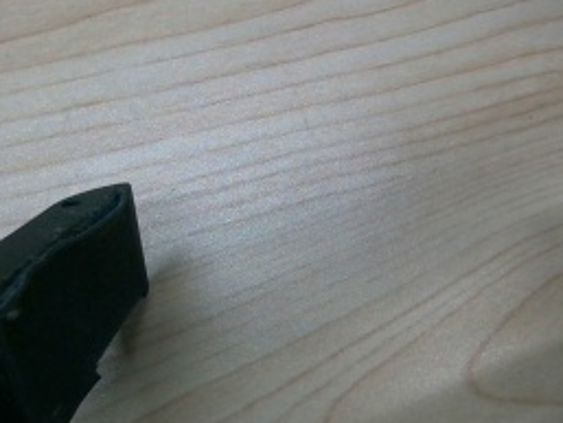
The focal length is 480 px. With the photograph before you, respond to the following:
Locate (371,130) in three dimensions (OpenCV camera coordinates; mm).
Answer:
(21, -19, 110)

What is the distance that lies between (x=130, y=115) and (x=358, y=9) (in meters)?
0.063

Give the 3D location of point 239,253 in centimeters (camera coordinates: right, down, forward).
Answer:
(-0.8, 0.9, 10.2)

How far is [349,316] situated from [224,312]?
25mm

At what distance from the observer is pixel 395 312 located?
94 mm

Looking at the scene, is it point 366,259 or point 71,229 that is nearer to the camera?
point 71,229

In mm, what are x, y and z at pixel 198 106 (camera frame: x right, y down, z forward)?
(-19, -25, 116)

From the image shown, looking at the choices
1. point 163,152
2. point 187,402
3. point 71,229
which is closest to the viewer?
point 71,229

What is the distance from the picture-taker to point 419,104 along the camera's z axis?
0.111m

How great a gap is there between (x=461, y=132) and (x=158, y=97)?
0.237 feet

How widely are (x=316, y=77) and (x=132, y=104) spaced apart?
0.145ft

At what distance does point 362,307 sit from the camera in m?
0.095

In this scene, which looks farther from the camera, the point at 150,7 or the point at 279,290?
the point at 150,7

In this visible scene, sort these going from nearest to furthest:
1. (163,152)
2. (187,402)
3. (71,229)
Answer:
(71,229)
(187,402)
(163,152)

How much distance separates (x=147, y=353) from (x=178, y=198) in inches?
1.30

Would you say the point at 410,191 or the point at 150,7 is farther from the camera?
the point at 150,7

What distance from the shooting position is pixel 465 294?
94mm

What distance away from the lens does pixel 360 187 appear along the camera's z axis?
10.5 cm

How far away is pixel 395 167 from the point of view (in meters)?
0.106

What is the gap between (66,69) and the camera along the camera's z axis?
0.124m

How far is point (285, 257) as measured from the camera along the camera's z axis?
0.100 meters

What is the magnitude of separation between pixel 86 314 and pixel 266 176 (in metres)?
0.049

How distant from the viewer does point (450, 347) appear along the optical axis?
0.090 m
